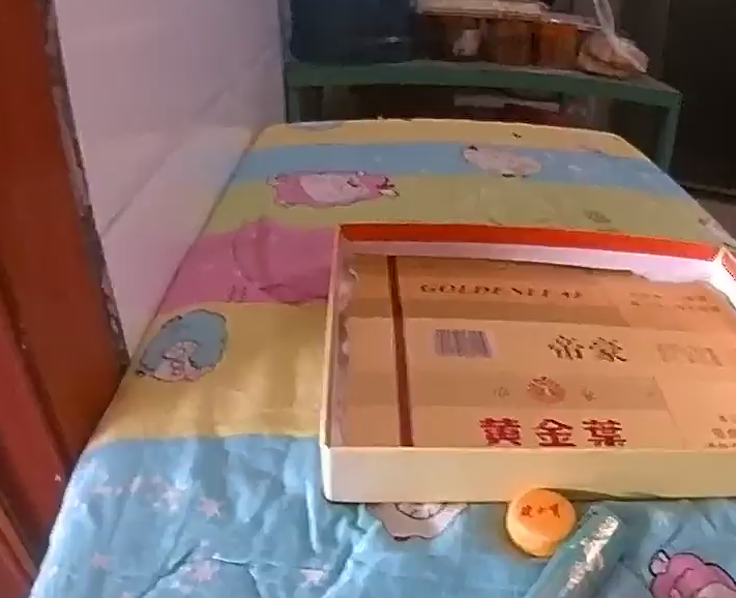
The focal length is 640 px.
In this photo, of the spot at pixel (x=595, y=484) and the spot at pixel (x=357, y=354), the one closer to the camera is the spot at pixel (x=595, y=484).
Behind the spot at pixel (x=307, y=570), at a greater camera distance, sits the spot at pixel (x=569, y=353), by one hundred twenty-five millimetres.
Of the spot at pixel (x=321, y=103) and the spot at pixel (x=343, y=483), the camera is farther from the spot at pixel (x=321, y=103).
